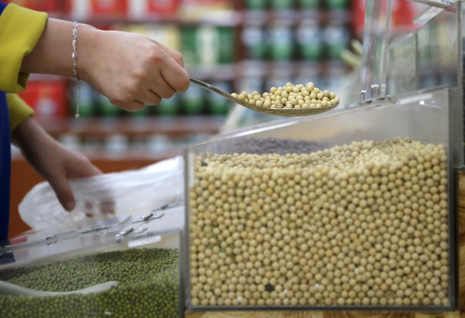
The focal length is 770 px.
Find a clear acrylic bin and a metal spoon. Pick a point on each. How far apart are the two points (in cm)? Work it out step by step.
Clear acrylic bin: pixel (327, 211), depth ≈ 66.2 cm
Metal spoon: pixel (261, 107), depth ≈ 75.8 cm
Offset in the image plane ≈ 11.0 cm
Depth offset = 75.8 - 66.2 = 9.6 cm
Total distance = √(offset in the image plane² + depth offset²) = √(11.0² + 9.6²) = 14.6 cm
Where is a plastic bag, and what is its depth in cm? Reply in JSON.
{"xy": [106, 196], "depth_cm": 100.2}
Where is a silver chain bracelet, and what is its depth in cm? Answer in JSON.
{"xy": [75, 65], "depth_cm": 72.1}
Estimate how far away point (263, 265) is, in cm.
66.6
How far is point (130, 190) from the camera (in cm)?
100.4
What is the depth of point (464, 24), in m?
0.684
